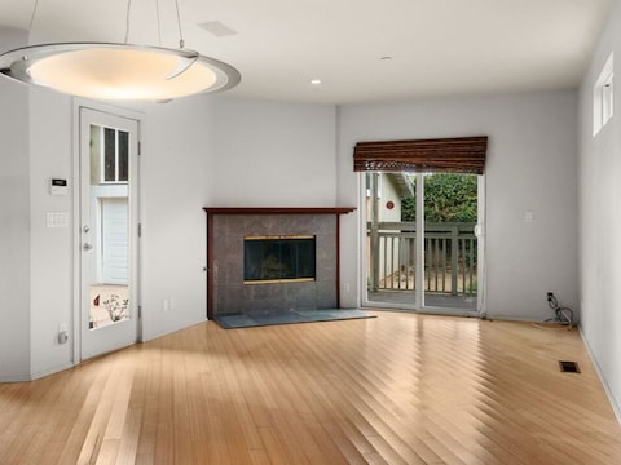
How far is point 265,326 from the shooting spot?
229 inches

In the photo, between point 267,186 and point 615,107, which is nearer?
point 615,107

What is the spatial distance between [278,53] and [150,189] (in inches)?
68.9

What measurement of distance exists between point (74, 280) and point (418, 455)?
117 inches

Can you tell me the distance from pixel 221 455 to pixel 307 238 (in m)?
4.19

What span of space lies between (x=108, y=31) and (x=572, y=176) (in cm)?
484

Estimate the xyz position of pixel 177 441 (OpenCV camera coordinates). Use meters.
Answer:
(-0.68, 1.08, 2.83)

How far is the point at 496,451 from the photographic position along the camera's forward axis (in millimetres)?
2741

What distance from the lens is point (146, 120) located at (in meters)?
5.13

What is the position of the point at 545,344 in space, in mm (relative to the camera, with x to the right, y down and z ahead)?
(2134, 1019, 5110)

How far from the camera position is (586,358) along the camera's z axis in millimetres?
4610

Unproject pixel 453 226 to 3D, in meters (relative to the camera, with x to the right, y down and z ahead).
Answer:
(1.70, -0.07, 6.67)

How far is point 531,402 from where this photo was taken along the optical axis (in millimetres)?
3492

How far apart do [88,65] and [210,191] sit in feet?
13.7

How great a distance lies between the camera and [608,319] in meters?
3.67

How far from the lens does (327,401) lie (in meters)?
3.48

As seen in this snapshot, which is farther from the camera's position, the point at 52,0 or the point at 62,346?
the point at 62,346

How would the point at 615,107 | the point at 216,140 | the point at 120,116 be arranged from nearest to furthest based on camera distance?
the point at 615,107, the point at 120,116, the point at 216,140

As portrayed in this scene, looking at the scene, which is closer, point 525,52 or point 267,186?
point 525,52

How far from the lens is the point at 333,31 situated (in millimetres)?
4138

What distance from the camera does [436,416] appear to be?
3.23 metres

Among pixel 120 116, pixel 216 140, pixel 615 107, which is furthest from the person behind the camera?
pixel 216 140

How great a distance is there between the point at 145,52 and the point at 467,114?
512cm
